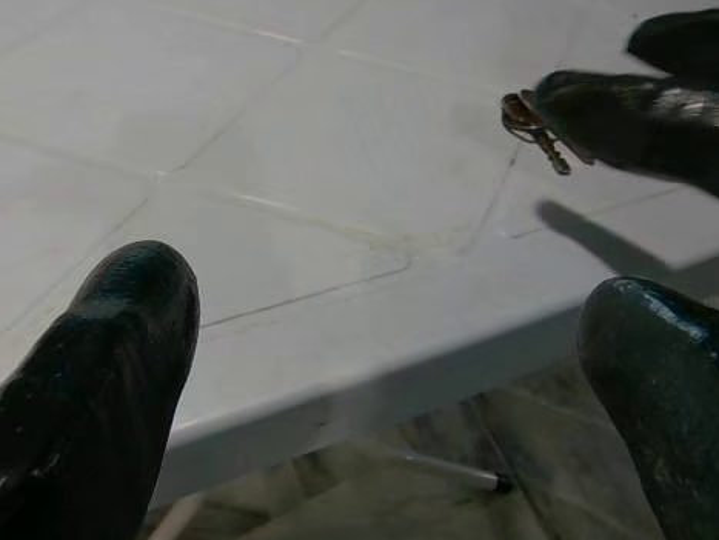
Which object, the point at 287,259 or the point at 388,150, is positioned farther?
the point at 388,150

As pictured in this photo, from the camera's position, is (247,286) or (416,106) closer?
(247,286)

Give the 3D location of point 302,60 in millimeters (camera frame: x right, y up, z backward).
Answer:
(-27, 100, -296)

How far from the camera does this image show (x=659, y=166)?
17.8 centimetres

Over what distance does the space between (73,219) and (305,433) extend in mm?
111

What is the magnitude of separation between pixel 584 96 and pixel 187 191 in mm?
139

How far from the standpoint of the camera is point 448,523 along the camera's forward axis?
87.7cm

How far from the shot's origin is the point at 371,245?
0.222 m

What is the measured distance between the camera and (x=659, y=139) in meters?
0.170

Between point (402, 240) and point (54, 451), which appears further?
point (402, 240)

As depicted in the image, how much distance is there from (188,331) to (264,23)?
0.258 m

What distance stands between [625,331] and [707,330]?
0.015 meters

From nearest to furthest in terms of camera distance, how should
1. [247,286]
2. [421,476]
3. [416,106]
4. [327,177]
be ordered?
1. [247,286]
2. [327,177]
3. [416,106]
4. [421,476]

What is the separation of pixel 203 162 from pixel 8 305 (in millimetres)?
88

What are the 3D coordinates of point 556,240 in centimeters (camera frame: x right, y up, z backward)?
(7.3, 1.1, -23.3)

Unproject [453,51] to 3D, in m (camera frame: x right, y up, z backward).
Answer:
(0.048, 0.111, -0.315)

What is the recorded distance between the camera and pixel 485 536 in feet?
2.864

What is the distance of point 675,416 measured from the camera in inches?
3.03

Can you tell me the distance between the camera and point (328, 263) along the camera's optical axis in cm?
21.5

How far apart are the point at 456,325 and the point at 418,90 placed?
5.21 inches

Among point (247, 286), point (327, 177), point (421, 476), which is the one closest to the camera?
point (247, 286)

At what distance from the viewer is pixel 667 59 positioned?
0.225m

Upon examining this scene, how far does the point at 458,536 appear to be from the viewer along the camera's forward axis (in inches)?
34.23
